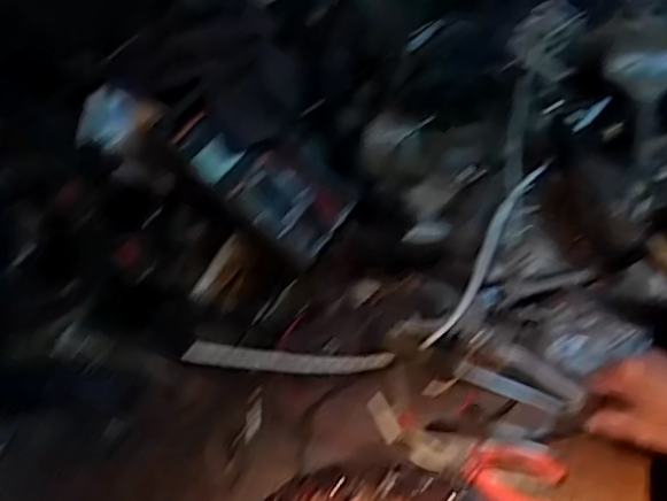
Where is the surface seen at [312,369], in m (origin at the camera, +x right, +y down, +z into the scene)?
(-0.021, 0.120, 0.657)

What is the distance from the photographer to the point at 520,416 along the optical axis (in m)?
0.628

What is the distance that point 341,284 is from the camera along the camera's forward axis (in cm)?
69.9

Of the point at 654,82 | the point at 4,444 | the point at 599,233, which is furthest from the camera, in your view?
the point at 654,82

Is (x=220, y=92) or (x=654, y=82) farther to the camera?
(x=654, y=82)

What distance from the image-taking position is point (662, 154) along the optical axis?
76.1 cm

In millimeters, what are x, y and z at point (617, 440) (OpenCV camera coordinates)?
(255, 171, 585)

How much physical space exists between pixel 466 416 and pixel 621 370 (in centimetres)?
15.1

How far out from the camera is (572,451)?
1.975 feet

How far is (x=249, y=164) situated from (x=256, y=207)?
0.153ft

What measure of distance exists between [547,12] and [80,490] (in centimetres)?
84.4

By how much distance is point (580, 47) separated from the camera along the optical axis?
84.5 centimetres

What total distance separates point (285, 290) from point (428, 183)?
215 mm

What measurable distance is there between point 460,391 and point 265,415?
0.195 metres

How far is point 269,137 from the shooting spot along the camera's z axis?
27.13 inches

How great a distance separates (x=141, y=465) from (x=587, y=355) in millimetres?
464

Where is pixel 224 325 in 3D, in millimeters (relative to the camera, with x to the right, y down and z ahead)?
(-113, 78, 673)

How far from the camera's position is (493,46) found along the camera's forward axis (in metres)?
0.874

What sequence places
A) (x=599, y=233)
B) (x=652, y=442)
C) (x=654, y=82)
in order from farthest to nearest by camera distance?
(x=654, y=82), (x=599, y=233), (x=652, y=442)

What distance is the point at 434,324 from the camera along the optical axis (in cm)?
67.9

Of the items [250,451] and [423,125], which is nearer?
[250,451]

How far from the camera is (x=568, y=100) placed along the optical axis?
0.794m
